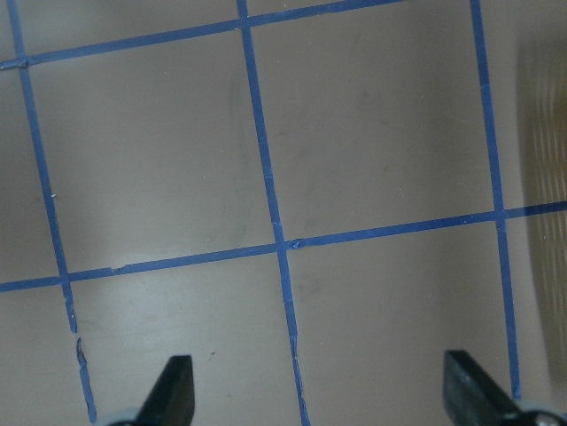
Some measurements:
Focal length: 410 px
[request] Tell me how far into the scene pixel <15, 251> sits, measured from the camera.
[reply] Close to 0.46 m.
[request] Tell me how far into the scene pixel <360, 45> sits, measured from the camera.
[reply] Close to 0.43 m.
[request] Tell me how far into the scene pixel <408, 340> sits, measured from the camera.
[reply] Close to 0.46 m.
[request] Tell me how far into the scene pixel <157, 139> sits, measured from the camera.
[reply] Close to 0.44 m.
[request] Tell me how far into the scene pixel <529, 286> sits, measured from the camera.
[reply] Close to 0.45 m.
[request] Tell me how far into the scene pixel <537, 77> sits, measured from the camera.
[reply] Close to 0.42 m.
